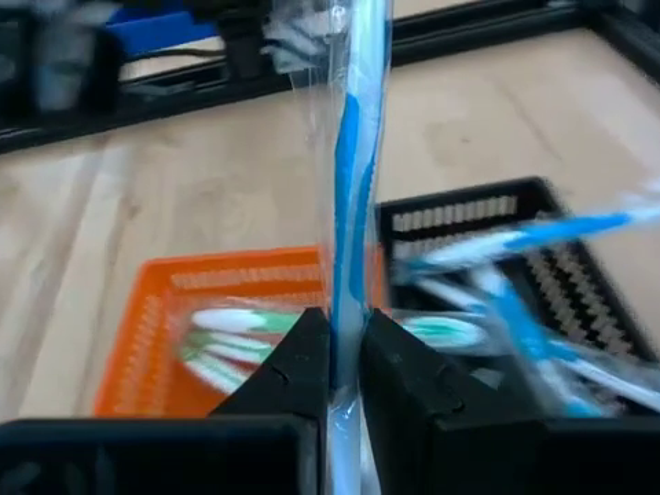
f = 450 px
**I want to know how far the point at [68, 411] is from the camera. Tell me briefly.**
Seen from the camera, the point at [68, 411] lies at a depth of 0.280 meters.

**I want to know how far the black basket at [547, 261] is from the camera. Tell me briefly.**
Seen from the camera, the black basket at [547, 261] lies at a depth of 0.278 meters.

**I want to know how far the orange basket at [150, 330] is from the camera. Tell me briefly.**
Seen from the camera, the orange basket at [150, 330] lies at a depth of 0.268 meters.

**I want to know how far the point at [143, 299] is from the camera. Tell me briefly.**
Seen from the camera, the point at [143, 299] lies at a depth of 0.270 meters.

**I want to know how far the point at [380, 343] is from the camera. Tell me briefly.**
Seen from the camera, the point at [380, 343] lies at a depth of 0.084 meters.

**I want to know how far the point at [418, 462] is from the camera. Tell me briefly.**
Seen from the camera, the point at [418, 462] lies at a depth of 0.063 meters.

